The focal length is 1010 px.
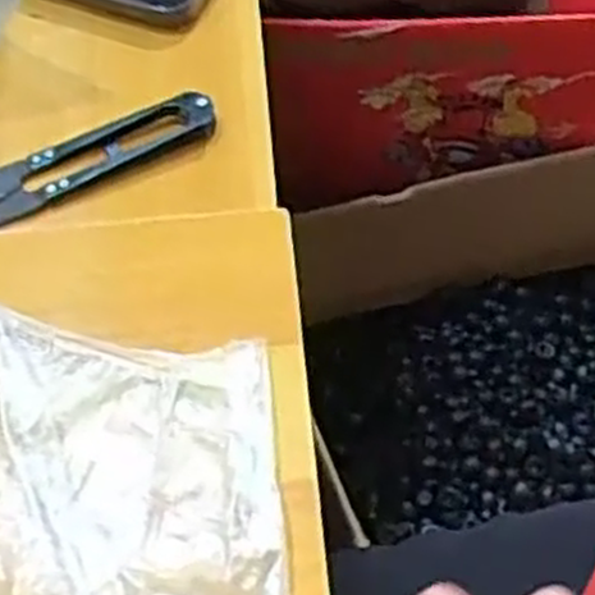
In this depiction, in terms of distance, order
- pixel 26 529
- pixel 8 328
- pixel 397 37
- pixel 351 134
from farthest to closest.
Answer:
pixel 351 134 → pixel 397 37 → pixel 8 328 → pixel 26 529

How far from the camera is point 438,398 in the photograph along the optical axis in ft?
2.43

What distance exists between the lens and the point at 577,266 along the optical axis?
0.79 meters

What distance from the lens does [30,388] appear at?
0.32 metres

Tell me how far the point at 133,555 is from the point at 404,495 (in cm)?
44.1

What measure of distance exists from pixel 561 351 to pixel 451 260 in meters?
0.11

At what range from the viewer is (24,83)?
39.4 cm

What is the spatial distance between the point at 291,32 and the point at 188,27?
8.62 inches

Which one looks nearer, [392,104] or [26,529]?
[26,529]

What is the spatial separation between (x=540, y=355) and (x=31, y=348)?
50.1 cm

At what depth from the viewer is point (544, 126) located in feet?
2.25

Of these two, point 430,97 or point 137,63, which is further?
point 430,97

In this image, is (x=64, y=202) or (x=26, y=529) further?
(x=64, y=202)

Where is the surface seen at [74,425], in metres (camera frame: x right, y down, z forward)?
(-0.069, 0.040, 0.318)

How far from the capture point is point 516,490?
0.69 meters

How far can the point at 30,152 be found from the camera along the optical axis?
1.234 feet

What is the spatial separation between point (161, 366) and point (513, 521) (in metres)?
0.16

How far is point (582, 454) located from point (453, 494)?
3.75 inches

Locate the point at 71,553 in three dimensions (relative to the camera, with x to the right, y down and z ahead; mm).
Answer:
(-67, 76, 300)

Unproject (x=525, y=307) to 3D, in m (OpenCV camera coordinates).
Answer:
(0.177, 0.008, 0.777)

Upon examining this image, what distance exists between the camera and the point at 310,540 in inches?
11.90

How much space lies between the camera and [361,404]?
0.76 m

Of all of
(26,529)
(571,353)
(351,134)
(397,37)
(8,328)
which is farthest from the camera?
(571,353)
